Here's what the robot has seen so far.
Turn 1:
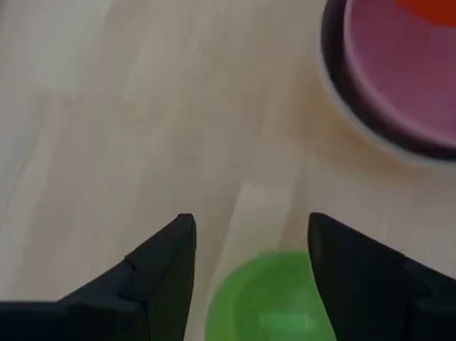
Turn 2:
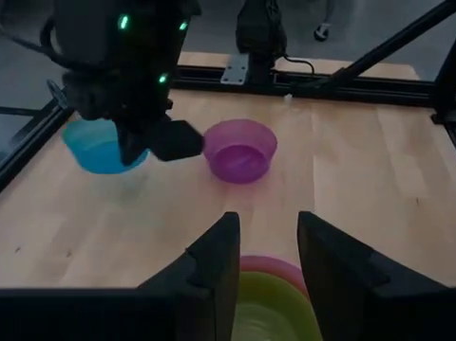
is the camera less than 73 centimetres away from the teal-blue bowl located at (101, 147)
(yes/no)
Yes.

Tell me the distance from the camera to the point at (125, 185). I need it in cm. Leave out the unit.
48.5

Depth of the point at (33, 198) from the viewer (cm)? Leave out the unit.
47.5

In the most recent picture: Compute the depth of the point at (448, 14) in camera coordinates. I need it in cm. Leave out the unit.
48.2

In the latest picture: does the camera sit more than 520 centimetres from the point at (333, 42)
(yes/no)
No.

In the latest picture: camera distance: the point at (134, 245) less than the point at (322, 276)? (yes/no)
No.

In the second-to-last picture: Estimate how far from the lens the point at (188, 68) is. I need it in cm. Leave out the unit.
32.1

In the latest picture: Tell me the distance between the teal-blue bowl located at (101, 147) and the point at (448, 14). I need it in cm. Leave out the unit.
57.8

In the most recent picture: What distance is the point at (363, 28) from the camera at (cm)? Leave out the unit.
275.0

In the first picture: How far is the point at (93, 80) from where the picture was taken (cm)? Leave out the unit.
33.0

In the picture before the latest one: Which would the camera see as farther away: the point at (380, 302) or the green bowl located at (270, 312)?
green bowl located at (270, 312)

